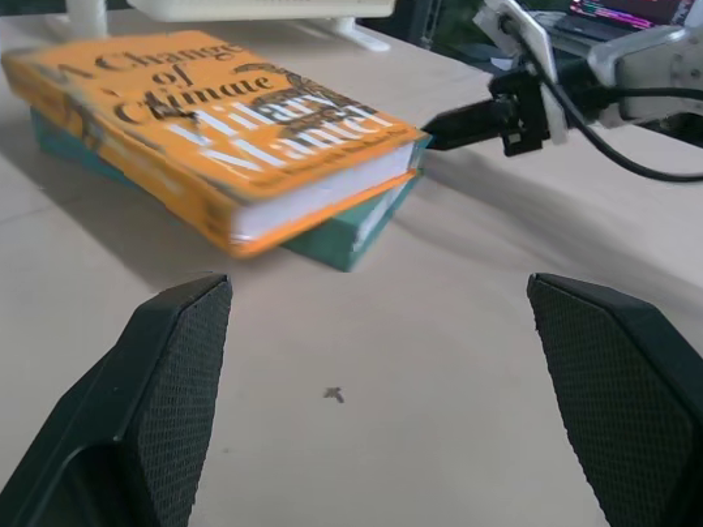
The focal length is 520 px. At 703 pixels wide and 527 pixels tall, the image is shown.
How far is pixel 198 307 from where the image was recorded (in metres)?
0.08

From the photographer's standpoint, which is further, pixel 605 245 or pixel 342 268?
pixel 605 245

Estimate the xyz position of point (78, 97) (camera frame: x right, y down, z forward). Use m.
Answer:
(-0.149, -0.091, 0.273)

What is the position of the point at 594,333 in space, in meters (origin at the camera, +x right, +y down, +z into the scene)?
(0.038, 0.011, 0.081)

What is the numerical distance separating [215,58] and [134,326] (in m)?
0.34

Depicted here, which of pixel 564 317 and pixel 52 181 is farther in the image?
pixel 52 181

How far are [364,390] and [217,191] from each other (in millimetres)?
109

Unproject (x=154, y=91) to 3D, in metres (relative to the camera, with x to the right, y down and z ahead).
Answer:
(-0.117, -0.102, 0.298)

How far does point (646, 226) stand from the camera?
0.41 meters

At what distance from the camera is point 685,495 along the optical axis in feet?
0.20

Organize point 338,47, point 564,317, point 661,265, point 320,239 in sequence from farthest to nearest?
1. point 338,47
2. point 661,265
3. point 320,239
4. point 564,317

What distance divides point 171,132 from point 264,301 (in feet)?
0.33

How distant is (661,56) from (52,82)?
370 mm

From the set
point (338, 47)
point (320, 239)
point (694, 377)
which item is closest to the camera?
point (694, 377)

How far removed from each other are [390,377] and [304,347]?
0.04 metres

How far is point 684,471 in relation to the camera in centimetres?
6.2

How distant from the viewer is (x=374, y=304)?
27.1 cm

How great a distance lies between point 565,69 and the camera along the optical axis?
0.35 meters

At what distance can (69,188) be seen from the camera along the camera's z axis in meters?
0.30

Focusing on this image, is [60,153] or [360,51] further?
[360,51]

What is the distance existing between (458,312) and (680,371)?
21.5 cm

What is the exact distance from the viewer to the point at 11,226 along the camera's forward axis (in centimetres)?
26.4

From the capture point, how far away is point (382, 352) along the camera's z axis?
0.24 meters
